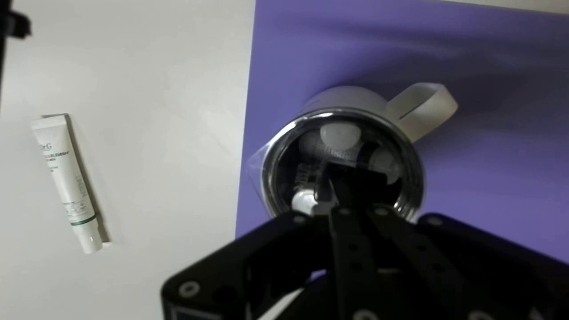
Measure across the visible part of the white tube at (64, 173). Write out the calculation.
Physical size ≈ 14.2 cm
Edges: (47, 117), (88, 253)
Apparent size = √((88 - 47)² + (253 - 117)²) = 142 px
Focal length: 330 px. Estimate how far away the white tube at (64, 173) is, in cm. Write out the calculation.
Distance = focal length · physical size / apparent size = 330 · 14.2 / 142 = 33.0 cm
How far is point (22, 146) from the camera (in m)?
0.334
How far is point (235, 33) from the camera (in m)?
0.254
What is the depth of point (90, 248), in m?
0.340
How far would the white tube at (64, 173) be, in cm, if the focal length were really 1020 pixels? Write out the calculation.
Distance = focal length · physical size / apparent size = 1020 · 14.2 / 142 = 102.0 cm
